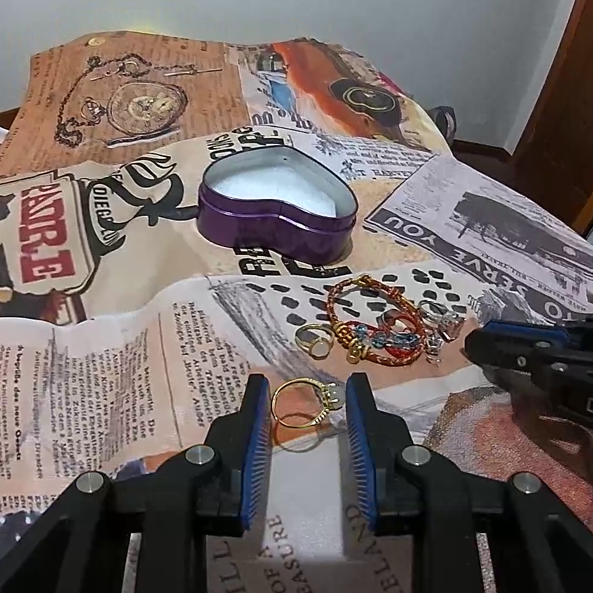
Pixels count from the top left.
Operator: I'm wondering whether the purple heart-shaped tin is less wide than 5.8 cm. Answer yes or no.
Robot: No.
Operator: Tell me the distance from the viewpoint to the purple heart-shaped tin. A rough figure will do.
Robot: 21 cm.
